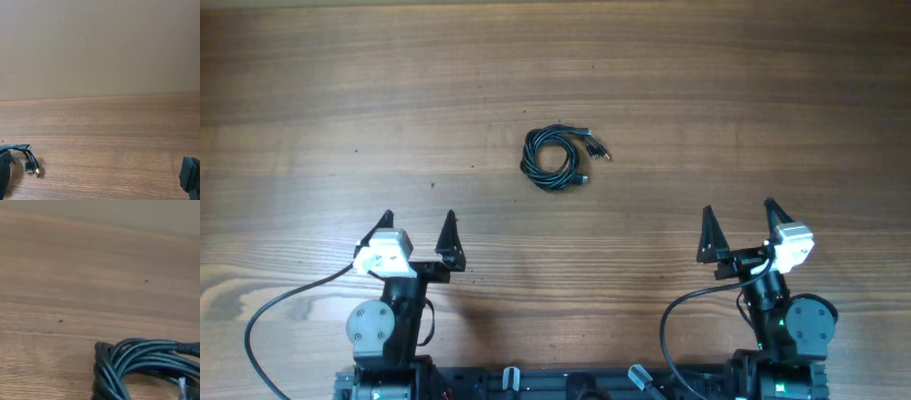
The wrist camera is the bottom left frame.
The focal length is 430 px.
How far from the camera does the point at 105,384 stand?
0.34 m

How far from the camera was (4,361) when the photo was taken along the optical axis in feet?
1.17

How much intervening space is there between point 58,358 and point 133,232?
0.35 m

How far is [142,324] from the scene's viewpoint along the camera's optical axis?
0.48 meters

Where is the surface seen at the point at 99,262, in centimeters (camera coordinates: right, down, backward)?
(-0.2, -4.8, -56.8)

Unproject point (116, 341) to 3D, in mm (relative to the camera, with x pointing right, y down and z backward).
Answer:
(13, 39, -439)

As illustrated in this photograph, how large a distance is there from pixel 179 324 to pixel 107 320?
0.09 metres

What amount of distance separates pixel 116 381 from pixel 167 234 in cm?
41.8

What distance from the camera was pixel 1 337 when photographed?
38.1cm

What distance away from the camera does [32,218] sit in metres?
0.62

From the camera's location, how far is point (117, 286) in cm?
53.1

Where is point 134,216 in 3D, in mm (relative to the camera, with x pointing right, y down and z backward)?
(52, -131, -697)

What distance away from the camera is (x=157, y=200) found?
691mm

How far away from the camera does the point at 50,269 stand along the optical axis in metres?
0.51

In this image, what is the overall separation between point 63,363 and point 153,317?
0.15 meters

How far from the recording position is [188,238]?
74.1 cm
